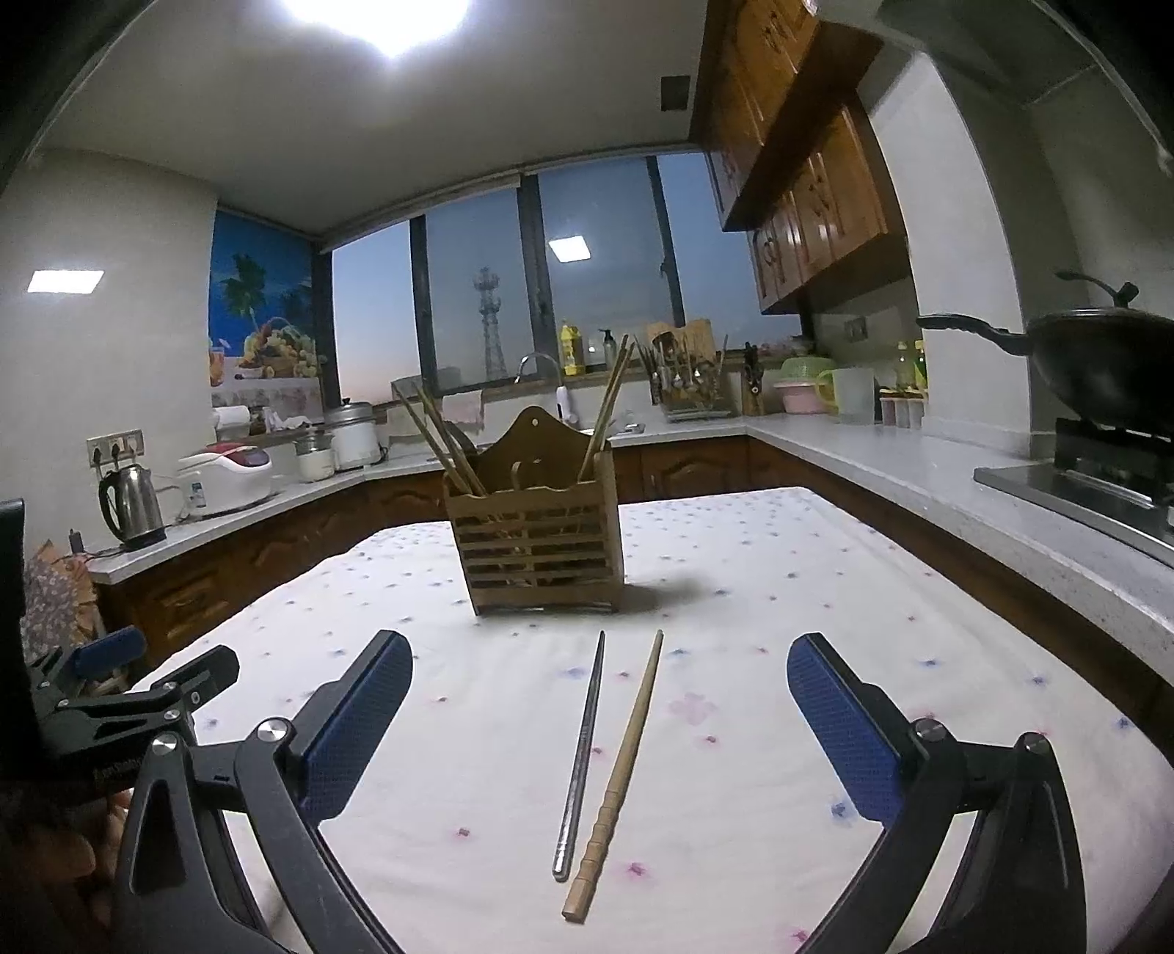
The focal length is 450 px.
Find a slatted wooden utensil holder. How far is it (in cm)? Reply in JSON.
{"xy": [536, 544], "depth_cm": 38.8}
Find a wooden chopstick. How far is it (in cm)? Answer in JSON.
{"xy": [580, 892], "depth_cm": 13.0}
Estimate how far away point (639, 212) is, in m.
1.92
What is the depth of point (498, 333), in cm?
212.3
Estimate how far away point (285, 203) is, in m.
1.52
